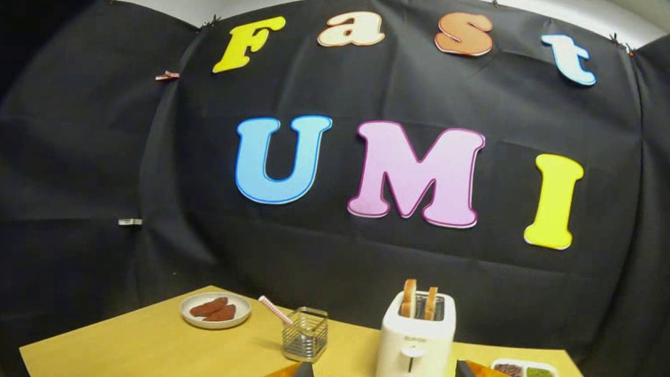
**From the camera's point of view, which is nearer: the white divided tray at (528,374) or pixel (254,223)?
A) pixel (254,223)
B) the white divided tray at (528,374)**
B) the white divided tray at (528,374)

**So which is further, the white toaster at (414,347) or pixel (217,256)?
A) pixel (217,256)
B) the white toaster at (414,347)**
A) pixel (217,256)

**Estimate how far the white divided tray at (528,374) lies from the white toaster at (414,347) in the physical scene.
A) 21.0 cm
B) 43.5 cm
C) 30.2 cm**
C) 30.2 cm

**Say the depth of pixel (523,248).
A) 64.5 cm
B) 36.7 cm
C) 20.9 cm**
A) 64.5 cm

